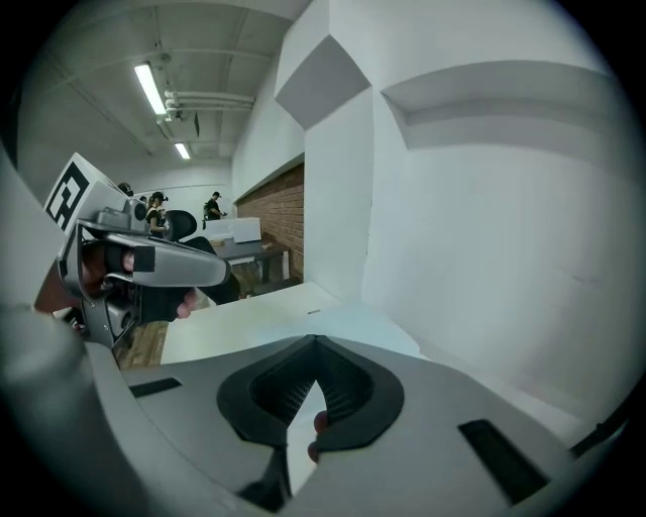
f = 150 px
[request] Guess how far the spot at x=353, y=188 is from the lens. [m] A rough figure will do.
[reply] The camera is 0.44 m from the spot at x=353, y=188.
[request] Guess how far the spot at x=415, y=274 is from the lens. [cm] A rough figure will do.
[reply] 50 cm.
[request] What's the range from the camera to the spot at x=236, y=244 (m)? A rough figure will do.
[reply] Estimated at 1.49 m.
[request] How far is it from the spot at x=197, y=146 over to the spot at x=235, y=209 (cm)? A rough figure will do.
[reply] Around 232 cm, point to point.
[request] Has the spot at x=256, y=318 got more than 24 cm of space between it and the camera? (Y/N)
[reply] Y.
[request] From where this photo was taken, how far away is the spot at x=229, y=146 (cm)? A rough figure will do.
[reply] Around 349 cm.
